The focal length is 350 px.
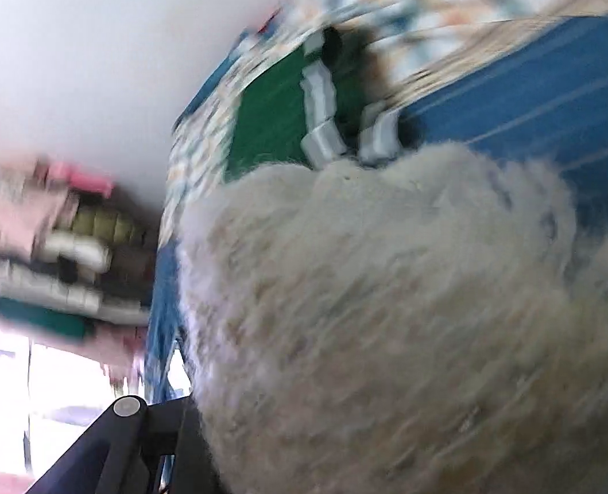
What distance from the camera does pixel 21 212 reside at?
59.34 inches

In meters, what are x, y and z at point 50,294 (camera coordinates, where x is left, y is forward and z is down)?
(1.323, 1.523, 0.273)

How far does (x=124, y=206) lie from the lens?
7.027 ft

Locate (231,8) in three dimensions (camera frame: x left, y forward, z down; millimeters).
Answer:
(298, 1160, -919)

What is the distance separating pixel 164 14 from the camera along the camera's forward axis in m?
1.162

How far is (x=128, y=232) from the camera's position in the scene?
6.233ft

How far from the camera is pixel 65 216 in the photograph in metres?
1.657

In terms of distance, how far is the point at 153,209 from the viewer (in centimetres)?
222.9

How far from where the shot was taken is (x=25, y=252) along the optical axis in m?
1.505

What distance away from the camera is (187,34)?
126.7 centimetres

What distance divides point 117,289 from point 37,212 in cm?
63.6

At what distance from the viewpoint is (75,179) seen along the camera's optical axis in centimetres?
178.5

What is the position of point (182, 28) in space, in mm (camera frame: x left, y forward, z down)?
(524, 1243, -898)

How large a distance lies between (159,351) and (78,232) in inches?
45.21
